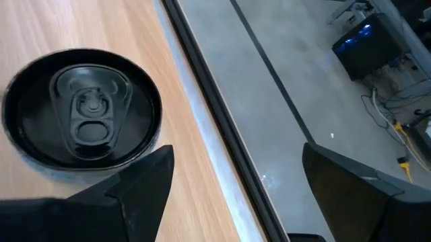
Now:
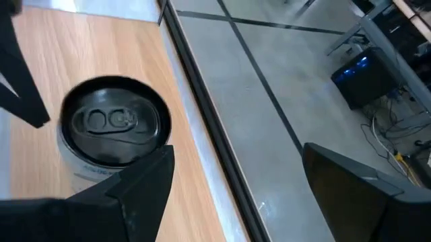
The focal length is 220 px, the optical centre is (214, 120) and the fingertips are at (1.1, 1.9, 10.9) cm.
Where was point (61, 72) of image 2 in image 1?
[39, 38]
